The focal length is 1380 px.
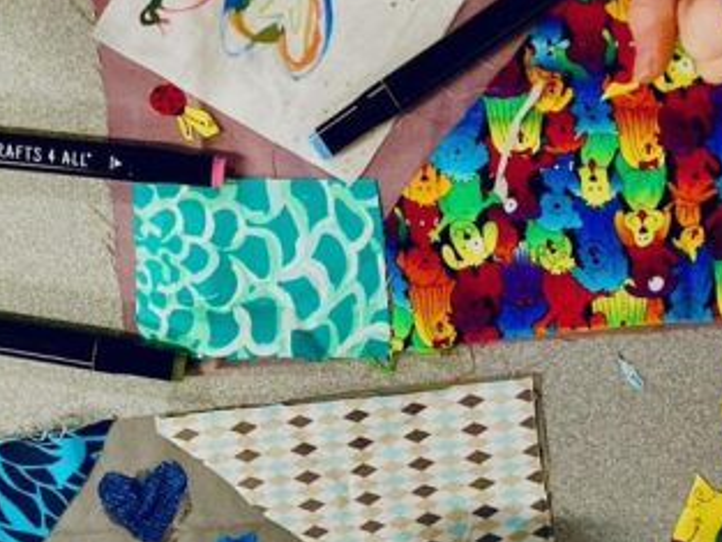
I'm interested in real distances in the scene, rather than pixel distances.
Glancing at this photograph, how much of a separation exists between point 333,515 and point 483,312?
0.15 m

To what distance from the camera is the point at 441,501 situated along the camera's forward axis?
0.80 m

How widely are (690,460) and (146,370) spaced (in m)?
0.32

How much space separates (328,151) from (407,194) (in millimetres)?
51

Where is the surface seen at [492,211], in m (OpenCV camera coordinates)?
(0.07, -0.03, 0.79)

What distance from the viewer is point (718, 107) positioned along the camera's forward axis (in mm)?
786

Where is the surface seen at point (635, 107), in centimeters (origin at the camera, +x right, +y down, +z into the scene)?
(15, -9, 78)

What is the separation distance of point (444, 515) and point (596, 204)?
0.20 metres

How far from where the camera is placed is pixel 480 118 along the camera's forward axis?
0.79 m

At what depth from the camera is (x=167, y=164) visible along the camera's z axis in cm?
78

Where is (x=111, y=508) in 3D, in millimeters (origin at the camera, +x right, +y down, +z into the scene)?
(-144, 138, 793)

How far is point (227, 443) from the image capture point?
2.60 feet

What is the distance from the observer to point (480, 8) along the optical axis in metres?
0.79

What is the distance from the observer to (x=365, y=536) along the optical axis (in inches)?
31.4

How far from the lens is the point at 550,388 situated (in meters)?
0.80

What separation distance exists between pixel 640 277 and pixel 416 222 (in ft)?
0.43

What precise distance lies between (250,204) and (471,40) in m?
0.15

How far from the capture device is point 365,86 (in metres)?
0.79
